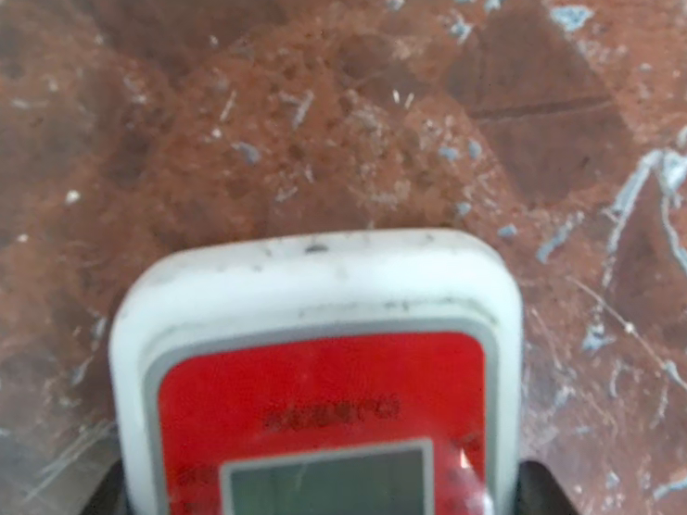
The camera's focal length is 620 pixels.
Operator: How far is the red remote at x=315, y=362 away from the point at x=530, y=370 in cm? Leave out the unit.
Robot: 4.5
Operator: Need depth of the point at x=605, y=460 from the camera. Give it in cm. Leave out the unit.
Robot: 11.8
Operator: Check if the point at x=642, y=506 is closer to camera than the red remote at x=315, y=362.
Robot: No
